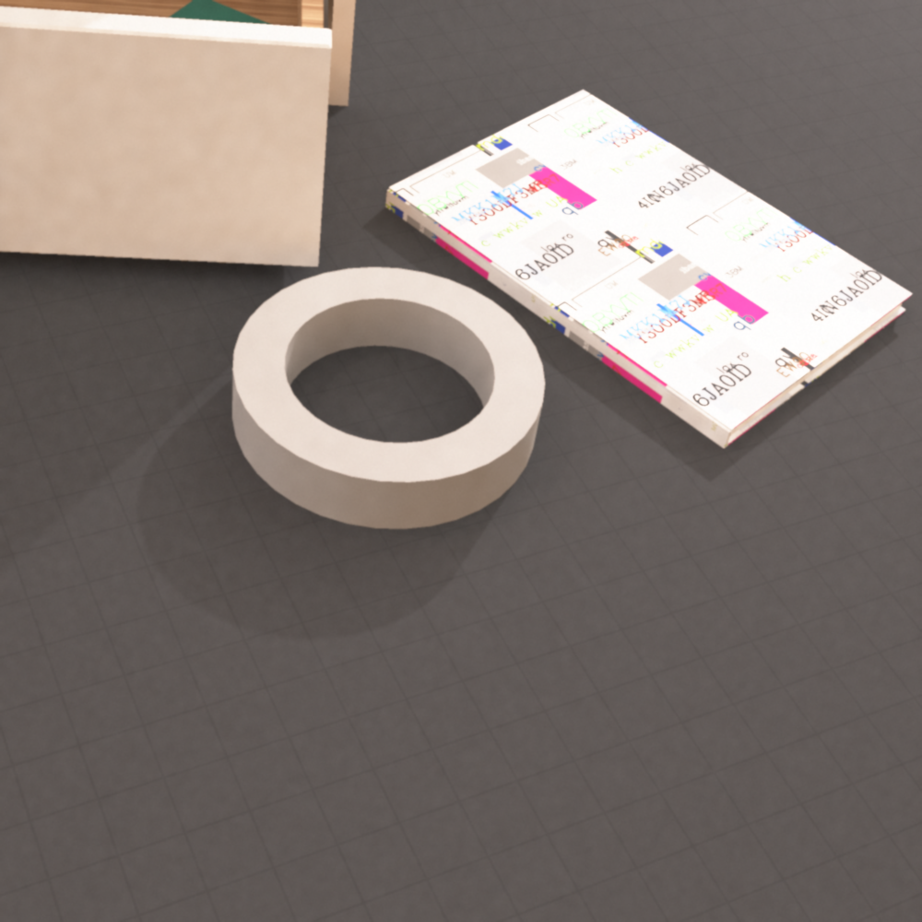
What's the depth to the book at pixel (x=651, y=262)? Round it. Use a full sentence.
From the lens, the book at pixel (x=651, y=262) is about 64 cm away.
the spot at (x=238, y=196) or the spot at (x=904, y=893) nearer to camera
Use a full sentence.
Of the spot at (x=238, y=196) and the spot at (x=904, y=893), the shallower in depth is the spot at (x=904, y=893).
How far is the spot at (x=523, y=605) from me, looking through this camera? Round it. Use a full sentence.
The distance between the camera and the spot at (x=523, y=605) comes out to 52 cm.
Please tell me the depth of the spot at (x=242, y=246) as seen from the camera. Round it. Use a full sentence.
In camera coordinates, the spot at (x=242, y=246) has a depth of 60 cm.
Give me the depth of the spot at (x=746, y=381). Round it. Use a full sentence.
Seen from the camera, the spot at (x=746, y=381) lies at a depth of 59 cm.
